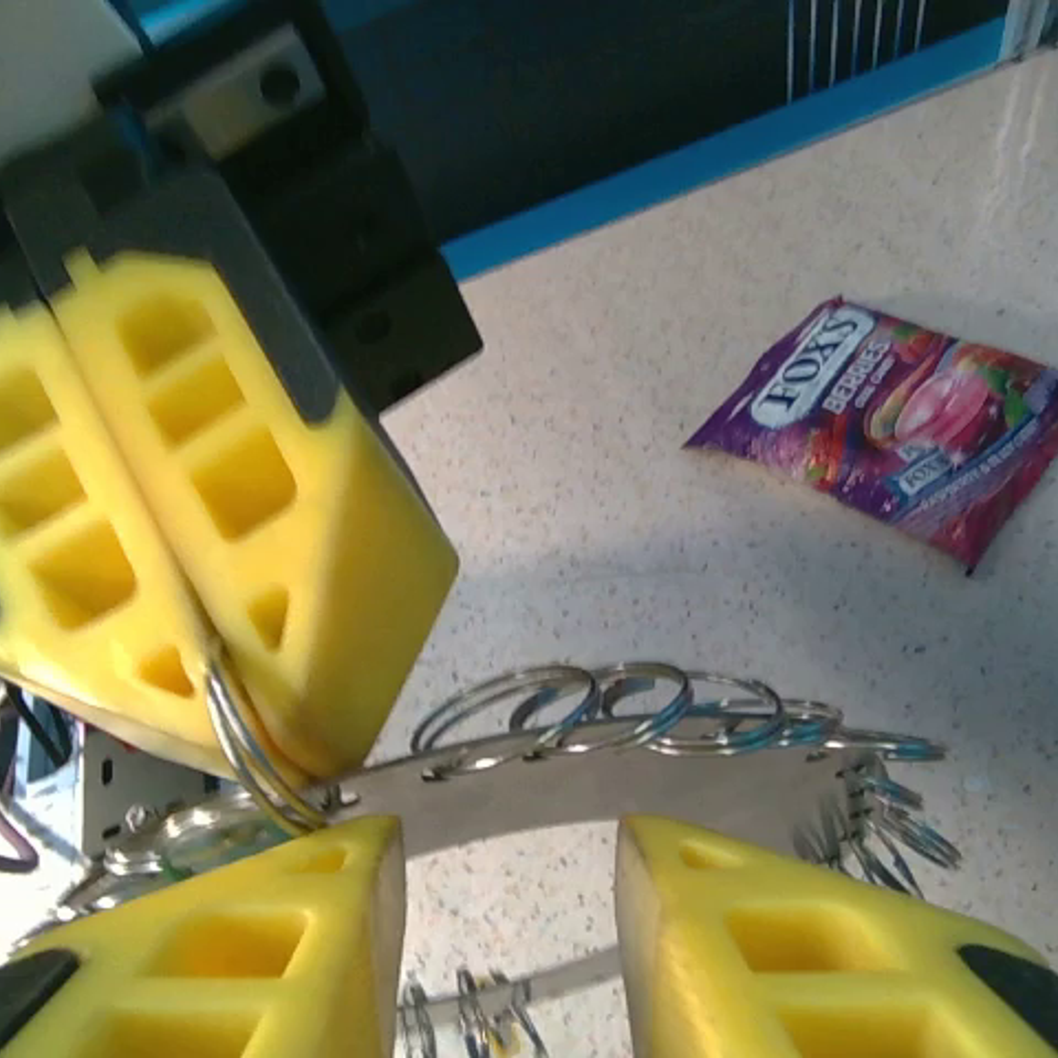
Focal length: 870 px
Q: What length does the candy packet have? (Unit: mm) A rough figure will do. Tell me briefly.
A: The object referred to as the candy packet is roughly 162 millimeters long.
